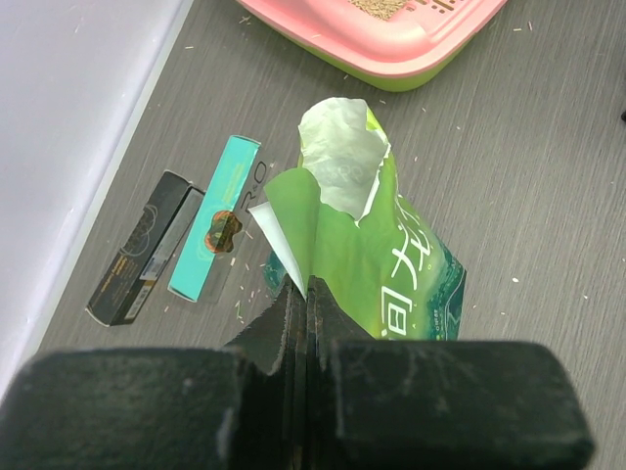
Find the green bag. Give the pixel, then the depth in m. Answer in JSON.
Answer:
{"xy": [391, 264], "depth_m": 0.228}

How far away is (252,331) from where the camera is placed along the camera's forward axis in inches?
3.55

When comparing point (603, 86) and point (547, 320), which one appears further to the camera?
point (603, 86)

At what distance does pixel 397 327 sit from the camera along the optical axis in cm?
23.1

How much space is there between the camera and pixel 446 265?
0.934 feet

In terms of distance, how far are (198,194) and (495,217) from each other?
0.334 meters

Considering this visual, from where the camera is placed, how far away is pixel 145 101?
53.8 centimetres

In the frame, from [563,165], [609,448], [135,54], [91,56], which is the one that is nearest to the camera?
[609,448]

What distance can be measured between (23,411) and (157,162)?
52.8cm

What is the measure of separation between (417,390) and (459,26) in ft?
1.319

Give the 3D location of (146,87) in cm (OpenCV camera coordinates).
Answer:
(-23.9, -21.3, 54.3)

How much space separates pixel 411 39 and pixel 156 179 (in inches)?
13.90

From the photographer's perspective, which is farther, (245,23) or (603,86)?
(245,23)

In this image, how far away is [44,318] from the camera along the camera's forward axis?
0.514 meters

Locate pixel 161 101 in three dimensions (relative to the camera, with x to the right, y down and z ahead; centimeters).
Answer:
(-21.1, -18.8, 53.0)

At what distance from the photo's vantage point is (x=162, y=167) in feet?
1.666

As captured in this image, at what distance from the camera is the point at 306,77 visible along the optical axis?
0.481 m

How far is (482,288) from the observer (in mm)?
383
